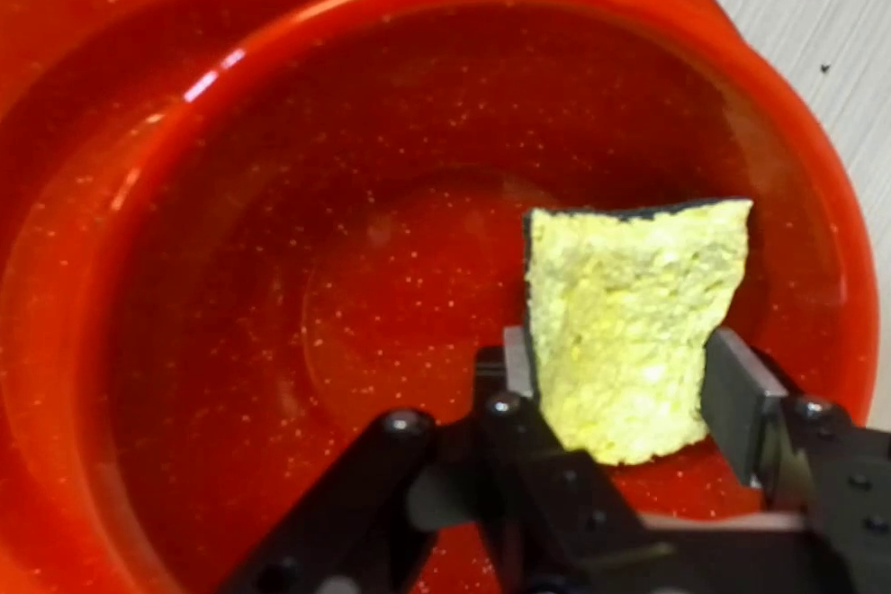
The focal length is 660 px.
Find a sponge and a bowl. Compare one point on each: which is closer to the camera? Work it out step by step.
Sponge: at (635, 313), depth ~ 15.6 cm
Bowl: at (384, 278), depth ~ 18.1 cm
Comparison: 15.6 < 18.1
Closer to the camera: sponge
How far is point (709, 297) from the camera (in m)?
0.158
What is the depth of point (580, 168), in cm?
17.4
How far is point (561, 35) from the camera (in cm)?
13.6
